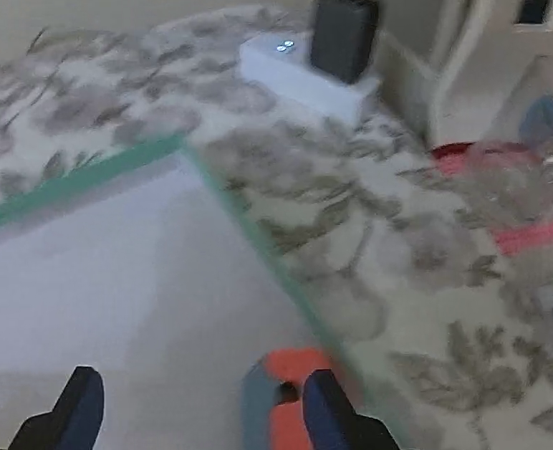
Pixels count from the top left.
Which of the coral-and-blue block toy seen at 289,443 and pixel 236,327 is at the front, depth-wise? coral-and-blue block toy seen at 289,443
Measure the coral-and-blue block toy seen at 289,443 to pixel 342,120, straight line. Give it in mm. No need to be exact. Just the number. 247
What's the straight distance from pixel 496,326 over to pixel 8,372? Give it in mm. No need to be exact. Just the number. 278
How far is pixel 539,367 from me, looking through this camera? Give it in mm. No need to be exact. Just the number. 226
At what distance from the camera does pixel 496,326 appear? Give it in mm. No need to be exact. Just the number. 241
Please report the distance between the lens and pixel 342,120. Give it in mm. No need to be exact. Just the number. 339
Which is closest to the camera between pixel 220,43 and pixel 153,361? pixel 153,361
What's the z-distance of pixel 8,372 from the camera? Give it in mm. No need to be exact. Just the number. 186
